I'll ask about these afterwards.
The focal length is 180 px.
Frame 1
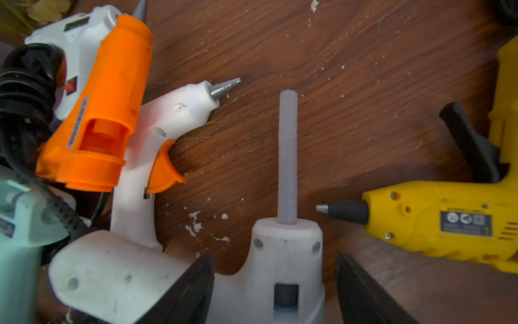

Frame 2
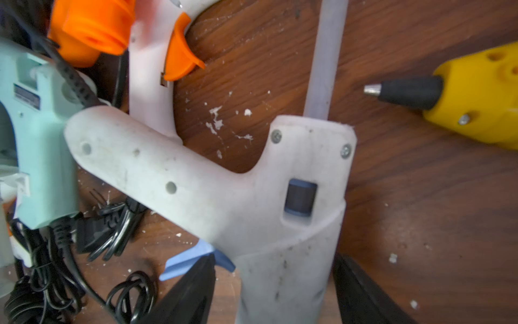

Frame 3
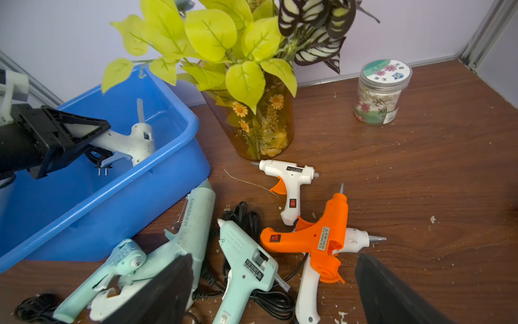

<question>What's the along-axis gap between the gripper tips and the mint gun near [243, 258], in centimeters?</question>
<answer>9.8 centimetres</answer>
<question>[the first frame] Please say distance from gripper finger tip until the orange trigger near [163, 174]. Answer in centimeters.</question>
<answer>10.8 centimetres</answer>
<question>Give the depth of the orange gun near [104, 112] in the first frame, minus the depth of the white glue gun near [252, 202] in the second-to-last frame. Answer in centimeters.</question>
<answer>2.3 centimetres</answer>
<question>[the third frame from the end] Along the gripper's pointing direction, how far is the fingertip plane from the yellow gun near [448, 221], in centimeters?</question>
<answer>0.6 centimetres</answer>
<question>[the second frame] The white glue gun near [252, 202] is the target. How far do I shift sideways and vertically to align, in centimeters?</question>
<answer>1.2 centimetres to the left; 3.6 centimetres up</answer>
